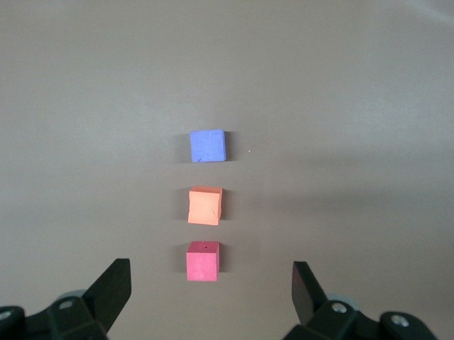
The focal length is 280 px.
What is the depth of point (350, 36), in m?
0.533
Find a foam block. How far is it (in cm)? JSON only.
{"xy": [202, 254], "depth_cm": 54.1}
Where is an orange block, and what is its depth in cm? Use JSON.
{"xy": [206, 198], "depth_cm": 52.4}
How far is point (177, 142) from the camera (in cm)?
57.3
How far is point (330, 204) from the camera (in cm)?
57.2
